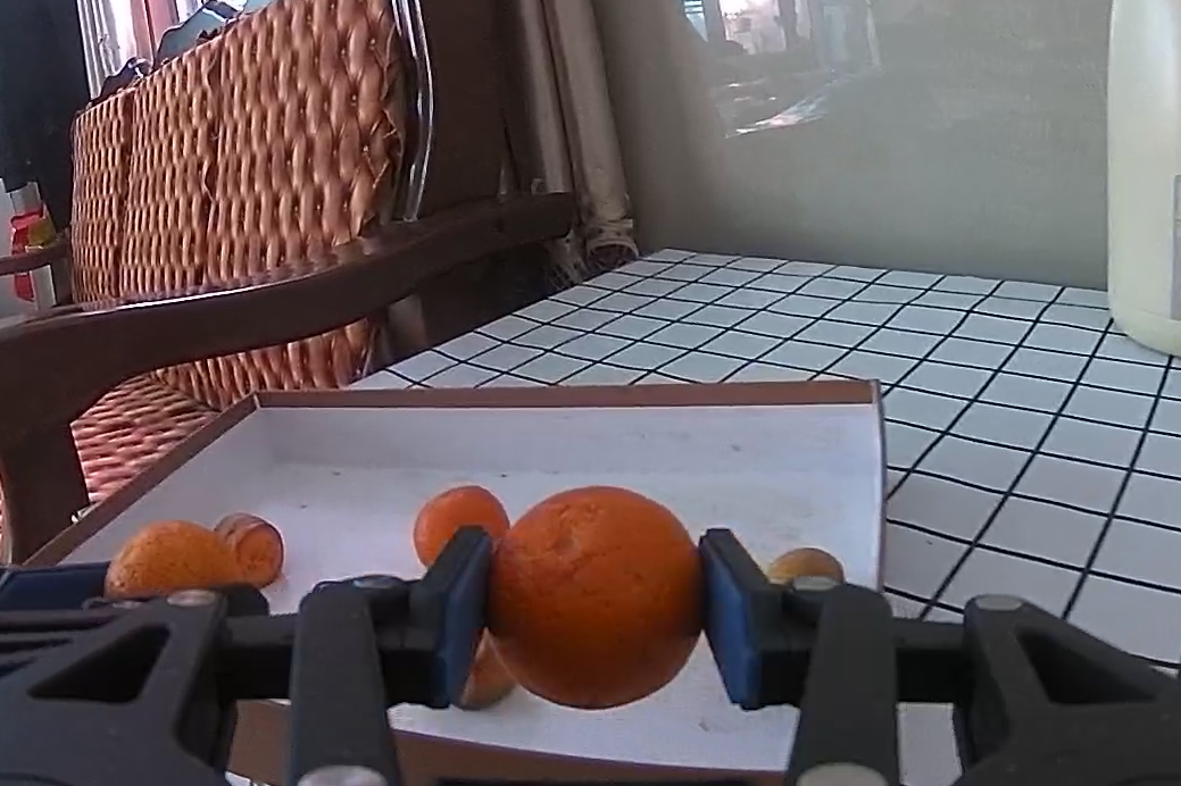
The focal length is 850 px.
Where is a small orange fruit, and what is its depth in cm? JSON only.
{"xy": [460, 500], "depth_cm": 33.0}
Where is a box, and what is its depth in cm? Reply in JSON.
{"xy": [776, 465], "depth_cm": 36.4}
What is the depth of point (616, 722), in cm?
24.9
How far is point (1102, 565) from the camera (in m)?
0.270
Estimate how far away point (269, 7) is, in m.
0.923
